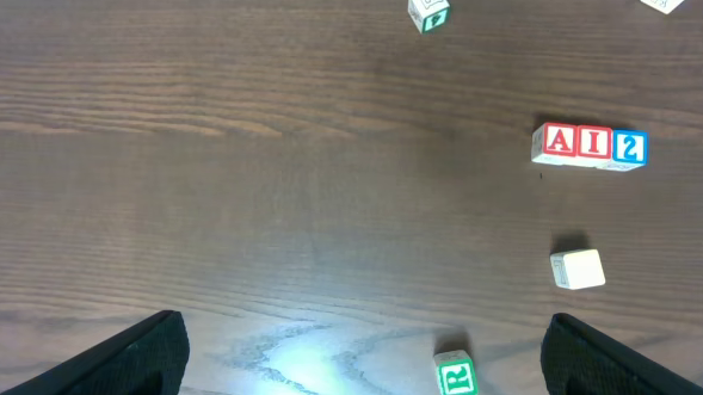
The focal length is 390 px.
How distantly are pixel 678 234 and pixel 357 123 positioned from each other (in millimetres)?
319

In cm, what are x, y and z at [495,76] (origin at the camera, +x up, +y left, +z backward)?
(12.1, -14.5, -38.4)

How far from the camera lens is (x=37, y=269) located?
1.304ft

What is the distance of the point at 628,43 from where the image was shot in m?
0.38

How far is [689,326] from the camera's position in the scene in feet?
1.10

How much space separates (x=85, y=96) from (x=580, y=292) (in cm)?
54.0

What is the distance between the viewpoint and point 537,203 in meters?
0.36

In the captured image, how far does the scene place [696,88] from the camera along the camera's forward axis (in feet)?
1.20

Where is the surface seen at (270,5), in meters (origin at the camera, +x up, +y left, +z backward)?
(0.208, 0.088, -0.418)

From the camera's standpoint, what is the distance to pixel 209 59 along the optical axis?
0.41 meters

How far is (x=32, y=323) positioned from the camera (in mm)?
390

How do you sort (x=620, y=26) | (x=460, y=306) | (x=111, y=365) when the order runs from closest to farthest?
(x=111, y=365)
(x=460, y=306)
(x=620, y=26)

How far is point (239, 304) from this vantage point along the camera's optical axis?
375mm

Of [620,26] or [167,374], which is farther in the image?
[620,26]

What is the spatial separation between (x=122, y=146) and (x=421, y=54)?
326 mm

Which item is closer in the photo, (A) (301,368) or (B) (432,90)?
(A) (301,368)

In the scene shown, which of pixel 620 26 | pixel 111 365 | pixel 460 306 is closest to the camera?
pixel 111 365

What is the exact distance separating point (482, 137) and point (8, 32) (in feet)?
1.75

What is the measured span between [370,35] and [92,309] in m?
0.39

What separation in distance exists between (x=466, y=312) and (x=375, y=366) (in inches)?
3.84

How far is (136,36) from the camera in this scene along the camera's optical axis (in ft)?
1.40

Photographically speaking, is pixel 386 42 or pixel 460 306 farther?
pixel 386 42

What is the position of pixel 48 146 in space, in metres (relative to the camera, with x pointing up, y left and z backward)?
(0.055, 0.322, -0.416)
